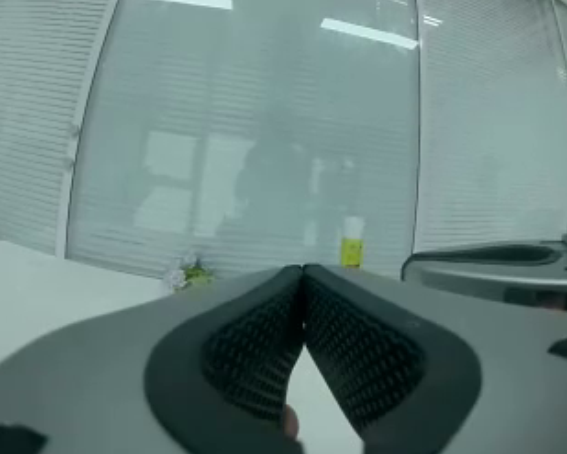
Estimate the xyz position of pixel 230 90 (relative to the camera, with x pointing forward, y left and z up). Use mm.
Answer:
(720, 159, 382)

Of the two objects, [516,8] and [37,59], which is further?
[516,8]

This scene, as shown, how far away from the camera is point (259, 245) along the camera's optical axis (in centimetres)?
81.2

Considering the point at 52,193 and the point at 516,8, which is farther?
the point at 516,8

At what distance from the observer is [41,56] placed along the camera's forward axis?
594 mm

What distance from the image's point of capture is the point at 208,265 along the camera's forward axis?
799 mm

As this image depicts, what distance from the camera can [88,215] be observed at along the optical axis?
72.1 centimetres

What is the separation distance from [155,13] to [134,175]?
0.506 metres

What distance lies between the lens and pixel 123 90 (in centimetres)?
67.2

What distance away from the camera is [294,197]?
80.2 centimetres

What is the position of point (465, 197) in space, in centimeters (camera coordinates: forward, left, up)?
(90.4, -65.6, 7.2)

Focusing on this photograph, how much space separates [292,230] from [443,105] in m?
0.688

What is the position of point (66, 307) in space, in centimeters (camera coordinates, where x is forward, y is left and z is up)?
(49.4, 42.0, -18.6)

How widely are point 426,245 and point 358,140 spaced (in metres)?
0.426

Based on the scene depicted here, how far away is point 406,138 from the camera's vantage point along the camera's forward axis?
0.825 metres

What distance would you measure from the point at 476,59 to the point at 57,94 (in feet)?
4.990

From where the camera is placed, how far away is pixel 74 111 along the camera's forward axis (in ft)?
2.135

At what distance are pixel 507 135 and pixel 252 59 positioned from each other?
105.6 cm

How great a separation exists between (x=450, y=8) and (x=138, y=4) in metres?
1.203

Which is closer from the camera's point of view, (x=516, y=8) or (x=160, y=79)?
(x=160, y=79)

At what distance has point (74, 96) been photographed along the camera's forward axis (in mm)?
642
